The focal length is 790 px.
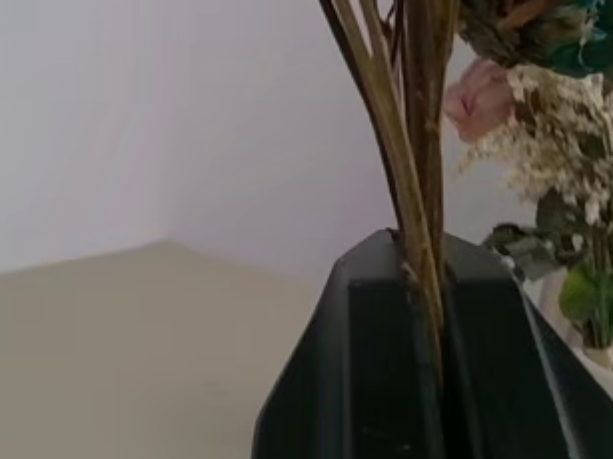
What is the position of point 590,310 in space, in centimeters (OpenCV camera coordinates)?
(11.5, 3.3, 31.5)

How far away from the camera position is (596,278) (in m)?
0.309

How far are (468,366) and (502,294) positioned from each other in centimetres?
1.1

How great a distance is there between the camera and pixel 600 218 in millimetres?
300

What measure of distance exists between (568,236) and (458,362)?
0.848ft

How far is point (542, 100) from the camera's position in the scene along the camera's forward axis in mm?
291

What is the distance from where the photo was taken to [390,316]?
0.072m

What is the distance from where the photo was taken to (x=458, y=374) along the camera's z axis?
0.068 m

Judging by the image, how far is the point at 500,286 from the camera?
7.6 cm

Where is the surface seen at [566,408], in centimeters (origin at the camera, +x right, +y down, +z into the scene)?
(2.2, 1.5, 6.6)

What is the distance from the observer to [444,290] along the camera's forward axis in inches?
3.01

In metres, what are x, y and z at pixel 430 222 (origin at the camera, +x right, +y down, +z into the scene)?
(0.013, -0.001, 0.083)

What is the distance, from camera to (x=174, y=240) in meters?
0.972

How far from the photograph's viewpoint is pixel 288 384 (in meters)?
0.069
